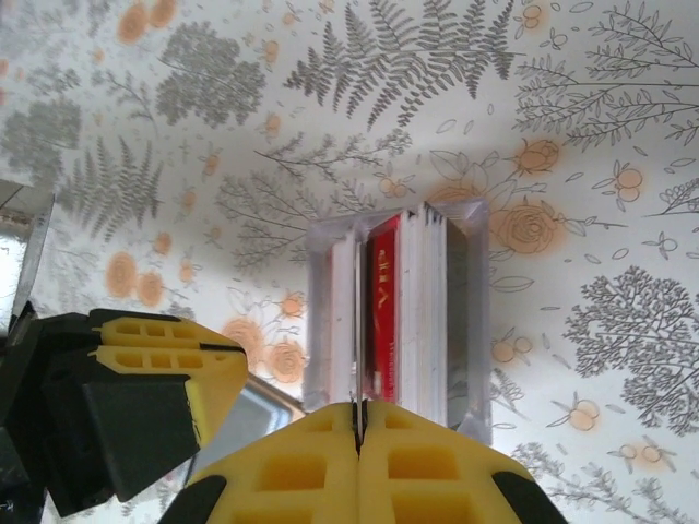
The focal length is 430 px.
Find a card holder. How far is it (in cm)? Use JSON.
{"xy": [440, 355], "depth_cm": 18.1}
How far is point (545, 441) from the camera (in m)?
0.214
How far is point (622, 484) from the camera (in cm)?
19.9
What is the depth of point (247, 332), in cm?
30.4
